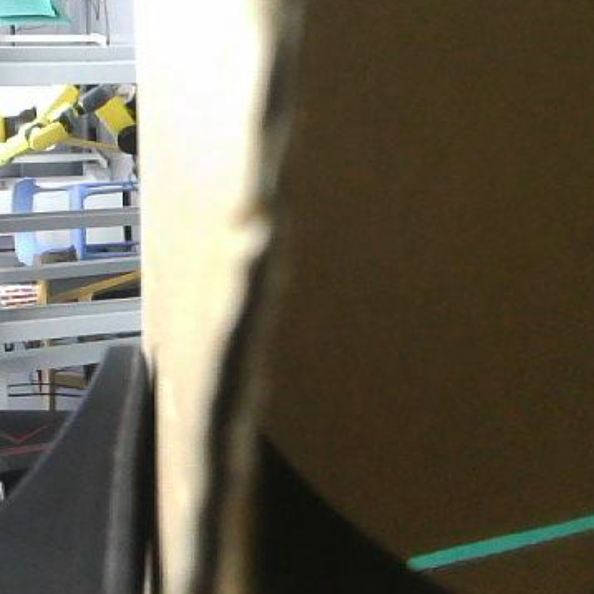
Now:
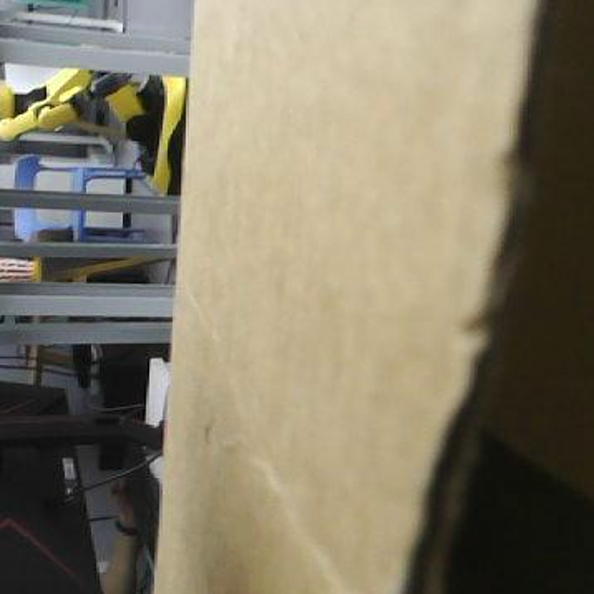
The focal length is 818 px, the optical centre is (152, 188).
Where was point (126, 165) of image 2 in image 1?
[122, 177]
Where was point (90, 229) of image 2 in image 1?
[92, 246]
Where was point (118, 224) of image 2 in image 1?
[119, 238]
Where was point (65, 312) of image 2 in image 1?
[73, 333]
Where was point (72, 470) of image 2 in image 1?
hidden
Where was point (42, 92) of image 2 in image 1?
[32, 112]
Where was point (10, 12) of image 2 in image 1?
out of view
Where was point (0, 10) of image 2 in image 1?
out of view
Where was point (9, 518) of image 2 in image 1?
hidden
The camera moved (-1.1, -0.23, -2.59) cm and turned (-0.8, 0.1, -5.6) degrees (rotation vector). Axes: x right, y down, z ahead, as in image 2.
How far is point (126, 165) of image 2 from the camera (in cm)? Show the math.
Same point in image 1: (122, 177)
Lens distortion: small
Corrected for the turn = (122, 177) rotated by (0.8, -0.1, 5.6) degrees = (122, 163)
Disparity in x = 122 - 126 = -4 px, too small to triangulate
Estimated depth ≈ 371.4 cm
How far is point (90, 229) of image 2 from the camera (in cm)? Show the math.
Same point in image 1: (92, 246)
Lens distortion: small
Corrected for the turn = (92, 246) rotated by (0.8, -0.1, 5.6) degrees = (86, 228)
Disparity in x = 86 - 90 = -4 px, too small to triangulate
Estimated depth ≈ 357.5 cm
